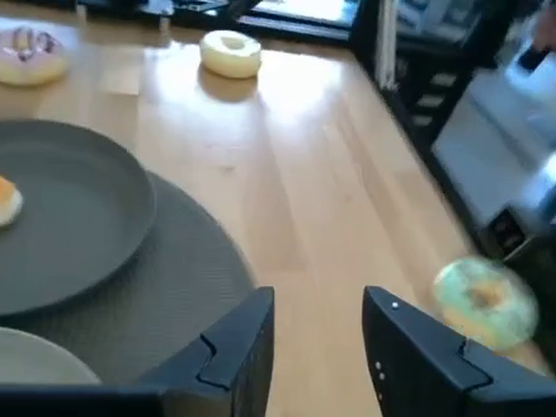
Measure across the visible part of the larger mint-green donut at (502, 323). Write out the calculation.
Real size ~ 8.8 cm
Edge pixels: (437, 276), (535, 327)
Apparent size = sqrt((535 - 437)**2 + (327 - 276)**2) = 110 px
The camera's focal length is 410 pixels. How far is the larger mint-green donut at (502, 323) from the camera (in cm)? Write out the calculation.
Depth = focal length * real size / apparent size = 410 * 8.8 / 110 = 32.8 cm
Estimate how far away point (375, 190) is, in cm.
44.6
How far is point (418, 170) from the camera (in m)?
0.493
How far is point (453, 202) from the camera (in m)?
0.460
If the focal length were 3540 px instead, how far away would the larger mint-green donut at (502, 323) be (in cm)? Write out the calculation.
Depth = focal length * real size / apparent size = 3540 * 8.8 / 110 = 283.2 cm
